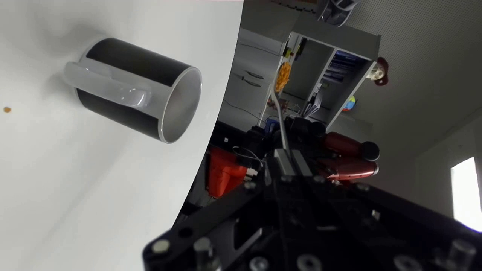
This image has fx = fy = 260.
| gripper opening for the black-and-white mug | 80 millimetres |
